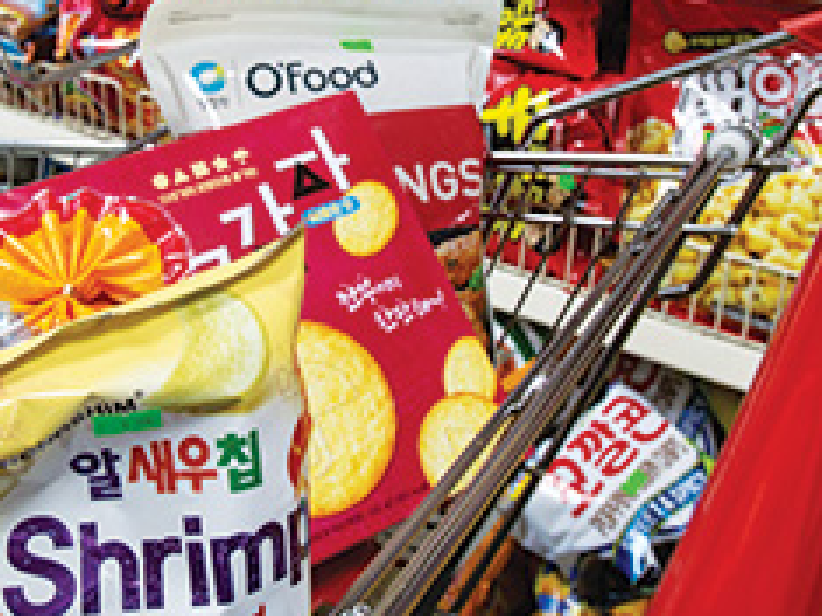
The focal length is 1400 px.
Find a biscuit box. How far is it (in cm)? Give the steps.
Position in the image: (348, 281)
Edge pixels: (82, 169), (473, 421)
Apparent size = sqrt((473 - 82)**2 + (421 - 169)**2) = 465 px
True size ~ 21.2 cm
Distance = focal length * true size / apparent size = 1400 * 21.2 / 465 = 63.8 cm
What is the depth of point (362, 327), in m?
0.632
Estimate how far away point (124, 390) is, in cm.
47.8
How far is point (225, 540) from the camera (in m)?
0.505
